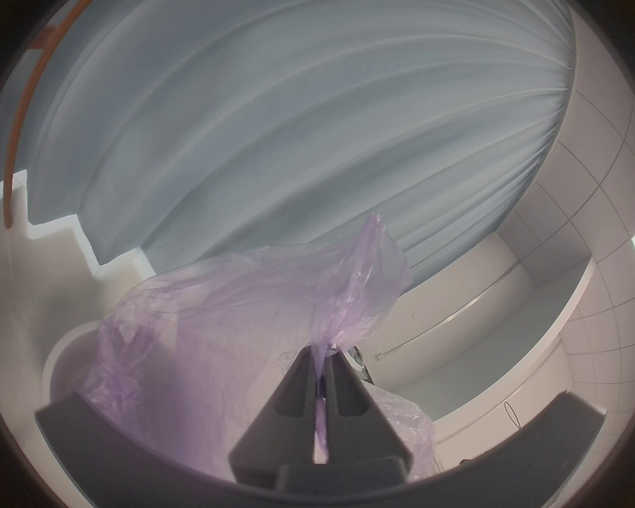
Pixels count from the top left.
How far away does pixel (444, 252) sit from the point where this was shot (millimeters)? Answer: 1358 mm.
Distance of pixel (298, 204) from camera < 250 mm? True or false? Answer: False.
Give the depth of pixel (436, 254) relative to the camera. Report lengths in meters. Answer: 1.321 m.
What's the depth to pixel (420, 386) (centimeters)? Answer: 155.9 cm.
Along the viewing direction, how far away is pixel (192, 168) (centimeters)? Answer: 26.7 cm.
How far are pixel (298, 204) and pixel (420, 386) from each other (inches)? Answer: 92.2 in.
